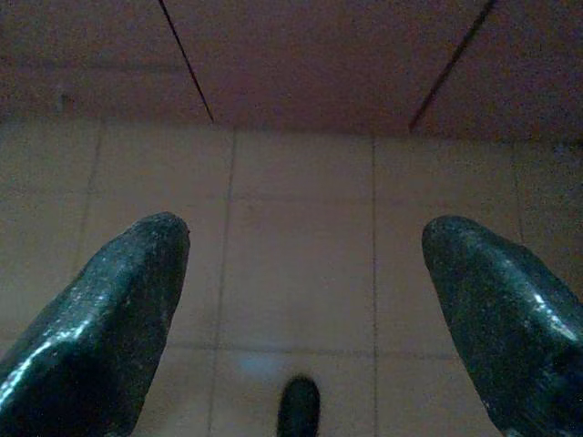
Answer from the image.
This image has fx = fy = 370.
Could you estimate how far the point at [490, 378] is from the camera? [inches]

2.7 in.

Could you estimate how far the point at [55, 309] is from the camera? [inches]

2.4 in.

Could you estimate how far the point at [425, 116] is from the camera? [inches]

26.1 in.

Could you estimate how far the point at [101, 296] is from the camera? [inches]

2.4 in.

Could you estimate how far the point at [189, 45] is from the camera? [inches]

20.6 in.

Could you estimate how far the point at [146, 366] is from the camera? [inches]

2.9 in.

